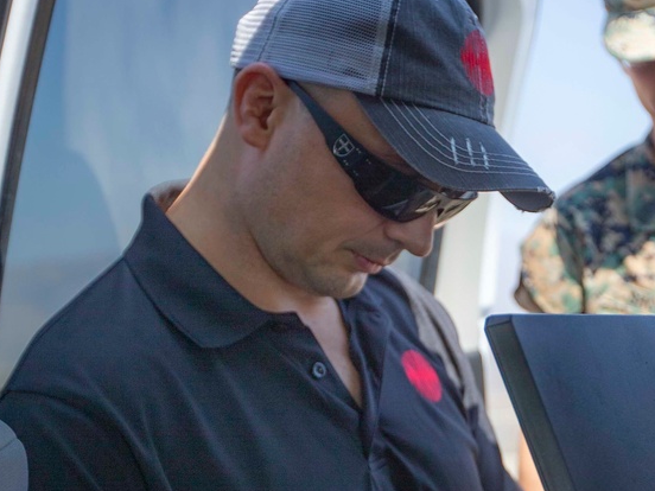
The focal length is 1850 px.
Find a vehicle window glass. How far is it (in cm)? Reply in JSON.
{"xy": [127, 87], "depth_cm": 180.9}
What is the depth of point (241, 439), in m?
1.443
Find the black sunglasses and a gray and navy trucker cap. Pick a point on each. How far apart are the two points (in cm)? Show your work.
Black sunglasses: pixel (382, 173), depth ≈ 142.3 cm
Gray and navy trucker cap: pixel (394, 62), depth ≈ 143.5 cm
Difference across the image ≈ 8.9 cm
Depth difference = 143.5 − 142.3 = 1.2 cm
Straight-line distance = √(difference across the image² + depth difference²) = √(8.9² + 1.2²) = 9.0 cm
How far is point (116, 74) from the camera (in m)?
1.790
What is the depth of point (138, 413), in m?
1.400
